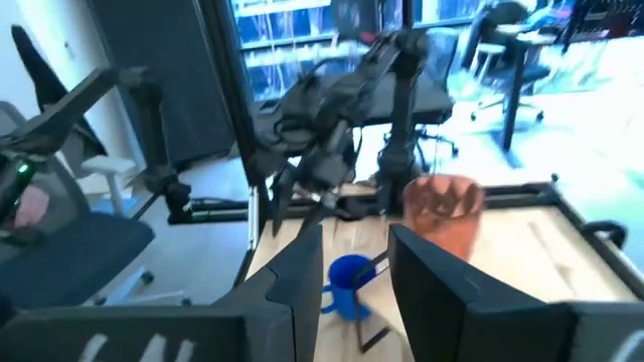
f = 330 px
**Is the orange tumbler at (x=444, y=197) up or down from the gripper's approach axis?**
Move the gripper down.

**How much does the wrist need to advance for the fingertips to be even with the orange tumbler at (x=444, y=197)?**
Roughly 26.9 centimetres.

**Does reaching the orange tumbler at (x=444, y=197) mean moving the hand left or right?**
Right, judging by the image.

